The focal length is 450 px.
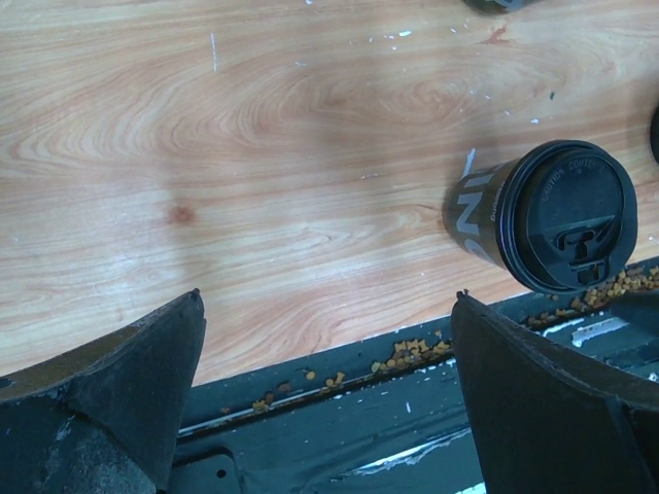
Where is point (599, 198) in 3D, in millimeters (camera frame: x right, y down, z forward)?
(153, -28, 250)

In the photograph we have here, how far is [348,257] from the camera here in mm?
321

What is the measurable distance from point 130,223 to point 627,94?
1.322 feet

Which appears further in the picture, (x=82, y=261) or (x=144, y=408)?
(x=82, y=261)

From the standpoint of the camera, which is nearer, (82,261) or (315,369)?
(82,261)

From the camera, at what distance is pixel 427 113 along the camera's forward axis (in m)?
0.324

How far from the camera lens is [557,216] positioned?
0.244 meters

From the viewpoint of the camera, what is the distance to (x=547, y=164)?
0.241 meters

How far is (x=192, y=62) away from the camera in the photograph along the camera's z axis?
0.908ft

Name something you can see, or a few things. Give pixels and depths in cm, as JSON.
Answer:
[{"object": "black rail", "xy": [402, 355], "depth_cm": 36.4}]

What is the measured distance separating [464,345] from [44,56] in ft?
0.906

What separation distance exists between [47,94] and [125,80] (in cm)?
4.3

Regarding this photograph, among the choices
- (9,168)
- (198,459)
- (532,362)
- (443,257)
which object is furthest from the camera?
(443,257)

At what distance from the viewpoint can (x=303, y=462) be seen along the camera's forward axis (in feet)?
1.080

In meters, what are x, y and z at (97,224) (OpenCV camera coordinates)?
(-0.143, -0.014, 0.274)

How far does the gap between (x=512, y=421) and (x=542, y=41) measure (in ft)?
1.105

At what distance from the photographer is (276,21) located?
0.943ft

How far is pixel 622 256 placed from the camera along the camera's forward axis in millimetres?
253
